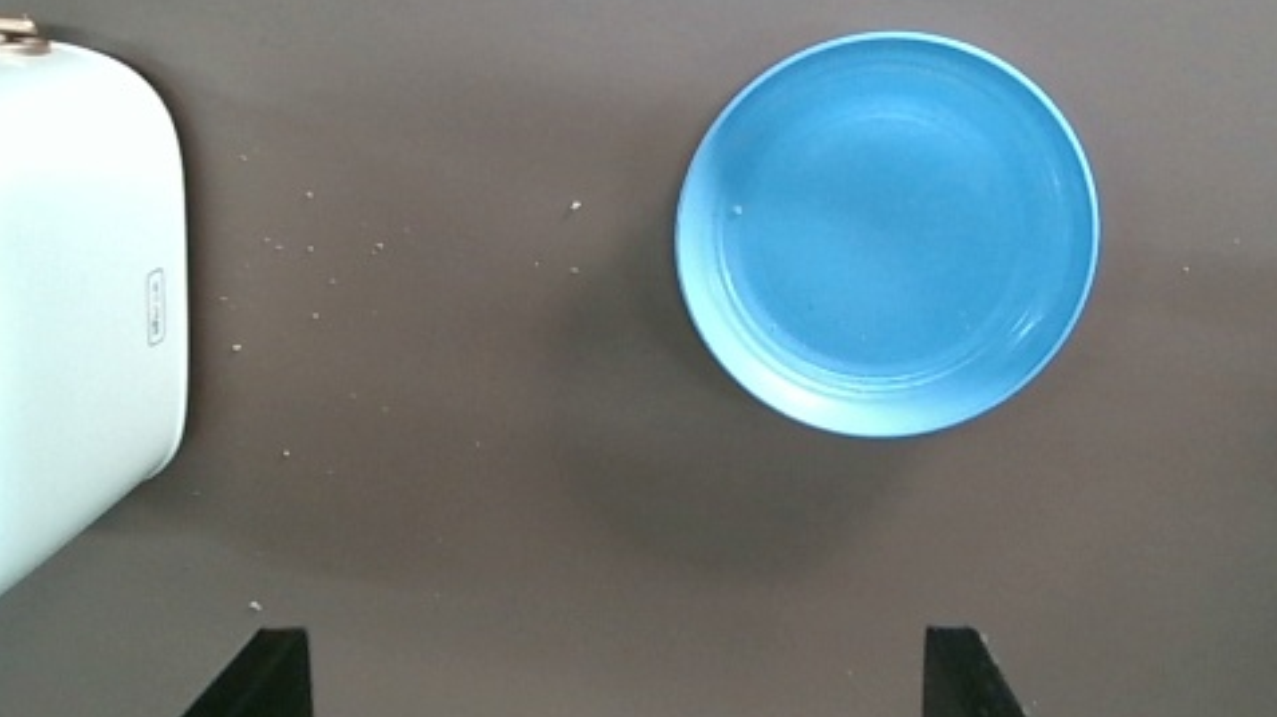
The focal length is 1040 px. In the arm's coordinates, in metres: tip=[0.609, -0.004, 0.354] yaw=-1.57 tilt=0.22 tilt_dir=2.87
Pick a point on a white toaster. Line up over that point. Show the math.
White toaster: pixel (1, 167)
Going straight down, the gripper lands at: (707, 172)
Gap right in the picture ≈ -0.261 m
Gap up in the picture ≈ 0.029 m
Picture right, in the arm's axes = (cos(yaw), sin(yaw)) = (cos(-1.57), sin(-1.57)) = (0.001, -1.000)
Picture up, in the arm's axes = (-sin(yaw), cos(yaw)) = (1.000, 0.001)
Move = gap right × picture right + gap up × picture up = -0.261 × (0.001, -1.000) + 0.029 × (1.000, 0.001) = (0.029, 0.261) m
Target = tip + move = (0.609, -0.004) + (0.029, 0.261) = (0.638, 0.257) m
Distance to move = √(0.029² + 0.261²) = 0.263 m
Lined up before moving (within 0.02 m)? 0.263 ≥ 0.02, so no
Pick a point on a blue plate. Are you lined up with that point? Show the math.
Blue plate: pixel (887, 207)
Going straight down, the gripper lands at: (707, 172)
Gap right in the picture ≈ 0.087 m
Gap up in the picture ≈ -0.020 m
Picture right, in the arm's axes = (cos(yaw), sin(yaw)) = (cos(-1.57), sin(-1.57)) = (0.001, -1.000)
Picture up, in the arm's axes = (-sin(yaw), cos(yaw)) = (1.000, 0.001)
Move = gap right × picture right + gap up × picture up = 0.087 × (0.001, -1.000) + (-0.020) × (1.000, 0.001) = (-0.020, -0.087) m
Target = tip + move = (0.609, -0.004) + (-0.020, -0.087) = (0.589, -0.091) m
Distance to move = √((-0.020)² + (-0.087)²) = 0.089 m
Lined up (within 0.02 m)? 0.089 ≥ 0.02, so no
